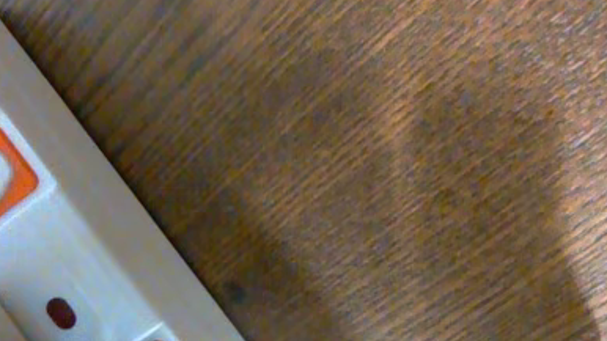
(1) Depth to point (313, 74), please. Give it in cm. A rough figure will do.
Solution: Somewhere near 11 cm.
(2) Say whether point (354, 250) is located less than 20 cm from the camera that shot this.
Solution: yes
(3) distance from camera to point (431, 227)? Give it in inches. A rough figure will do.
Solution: Its depth is about 4 in.
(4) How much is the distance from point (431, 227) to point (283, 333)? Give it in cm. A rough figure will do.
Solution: 4 cm or so.
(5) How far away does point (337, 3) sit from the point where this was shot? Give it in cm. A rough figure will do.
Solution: Approximately 10 cm.
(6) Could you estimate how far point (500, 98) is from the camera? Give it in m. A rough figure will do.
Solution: I'd say 0.09 m.
